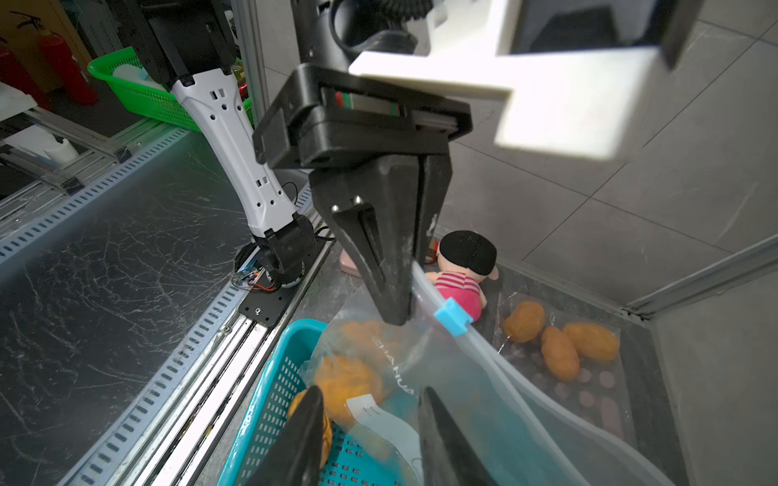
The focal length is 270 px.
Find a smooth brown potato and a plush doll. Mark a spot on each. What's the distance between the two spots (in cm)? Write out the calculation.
Smooth brown potato: pixel (525, 322), depth ≈ 50.0 cm
Plush doll: pixel (466, 250), depth ≈ 53.2 cm
Difference across the image ≈ 15.8 cm
Depth difference = 53.2 − 50.0 = 3.2 cm
Straight-line distance = √(difference across the image² + depth difference²) = √(15.8² + 3.2²) = 16.1 cm
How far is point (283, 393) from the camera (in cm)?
36.8
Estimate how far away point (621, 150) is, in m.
0.057
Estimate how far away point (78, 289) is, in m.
0.453
